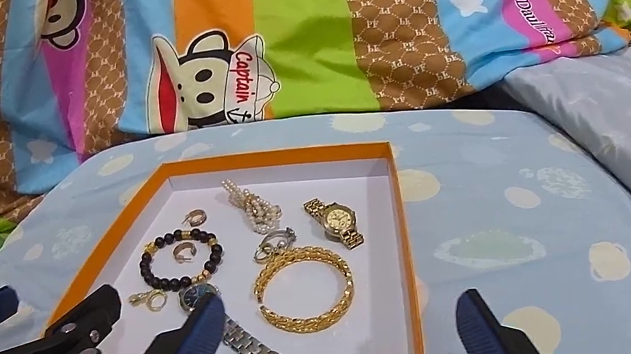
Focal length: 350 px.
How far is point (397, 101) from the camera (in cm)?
47.3
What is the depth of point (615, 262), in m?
0.177
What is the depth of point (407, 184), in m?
0.276
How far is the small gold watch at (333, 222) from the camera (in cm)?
23.7
